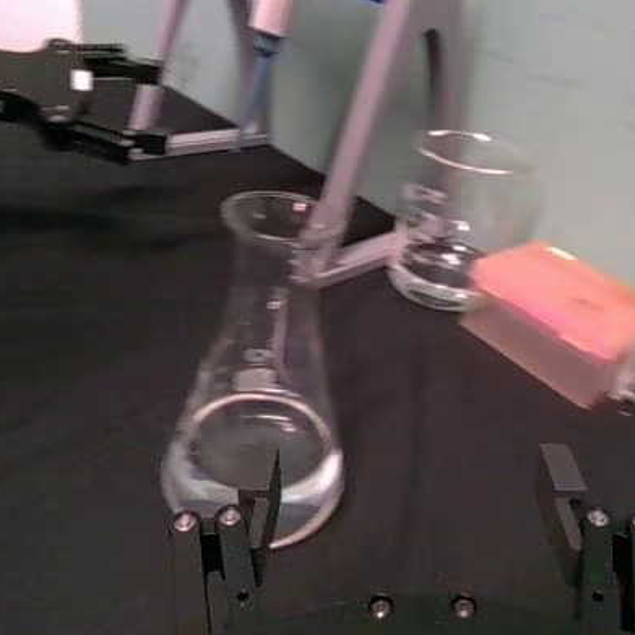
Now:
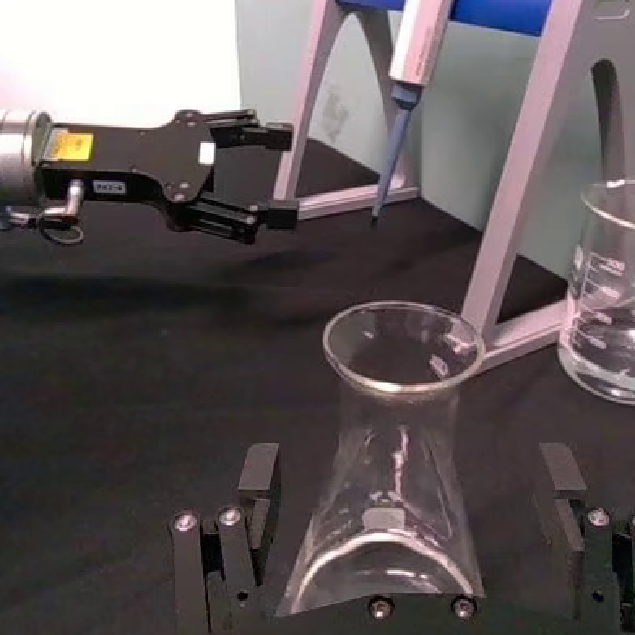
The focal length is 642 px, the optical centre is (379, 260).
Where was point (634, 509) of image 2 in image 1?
[446, 381]
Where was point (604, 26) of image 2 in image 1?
[435, 1]
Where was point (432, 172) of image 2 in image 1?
[280, 122]
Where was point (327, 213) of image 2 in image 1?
[183, 153]
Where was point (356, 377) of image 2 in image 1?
[253, 233]
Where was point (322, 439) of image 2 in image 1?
[192, 335]
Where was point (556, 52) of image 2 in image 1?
[395, 18]
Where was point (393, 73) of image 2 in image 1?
[254, 24]
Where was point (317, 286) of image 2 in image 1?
[178, 215]
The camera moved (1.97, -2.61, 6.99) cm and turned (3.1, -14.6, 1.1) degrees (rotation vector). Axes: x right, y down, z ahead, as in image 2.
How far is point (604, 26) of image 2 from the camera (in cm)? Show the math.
Match in image 1: (435, 1)
Lens distortion: small
With the camera's turn undone = (435, 1) rotated by (-3.1, 14.6, -1.1) degrees = (599, 25)
Parallax in x = 599 - 604 = -5 px, too small to triangulate
Depth by eye ≈ 35.4 cm
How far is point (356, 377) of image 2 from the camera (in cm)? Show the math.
Match in image 1: (253, 233)
Lens distortion: small
With the camera's turn undone = (253, 233) rotated by (-3.1, 14.6, -1.1) degrees = (418, 269)
Parallax in y = 269 - 377 = -108 px
Pixels from centre = 269 - 260 = 9 px
Depth = (focal length · move down - pixels from centre · move ahead) / parallax = (642 · (-2.61) - 9 · 6.99) / (-108) = (-1675.62 - 62.91) / (-108) = -1738.53 / (-108) = 16.1 cm
